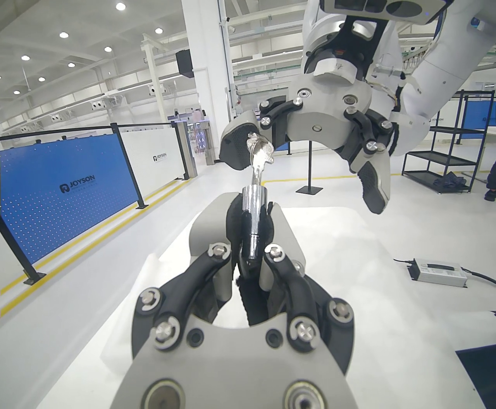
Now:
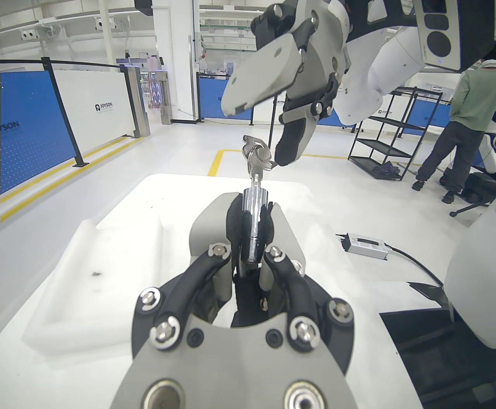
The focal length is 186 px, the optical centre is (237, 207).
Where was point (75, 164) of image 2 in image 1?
[137, 206]
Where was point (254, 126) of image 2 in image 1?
[291, 155]
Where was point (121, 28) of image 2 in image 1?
[169, 91]
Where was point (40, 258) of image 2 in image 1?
[108, 289]
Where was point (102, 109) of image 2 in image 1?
[158, 159]
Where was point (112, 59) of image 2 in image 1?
[164, 117]
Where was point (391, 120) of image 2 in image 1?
[443, 128]
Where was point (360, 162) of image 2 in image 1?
[417, 176]
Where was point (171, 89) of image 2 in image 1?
[213, 135]
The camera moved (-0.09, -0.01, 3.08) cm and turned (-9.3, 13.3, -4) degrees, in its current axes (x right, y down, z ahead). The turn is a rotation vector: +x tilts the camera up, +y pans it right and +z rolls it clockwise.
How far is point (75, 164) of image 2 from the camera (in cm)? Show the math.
Match in image 1: (137, 206)
Lens distortion: too large to triangulate
Estimated depth ≈ 232.5 cm
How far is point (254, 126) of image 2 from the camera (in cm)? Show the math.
Match in image 1: (291, 155)
Lens distortion: small
Corrected for the turn = (291, 155) rotated by (9.3, -13.3, 4) degrees = (253, 126)
Disparity in x = 253 - 254 = -1 px, too small to triangulate
Estimated depth ≈ 475.0 cm
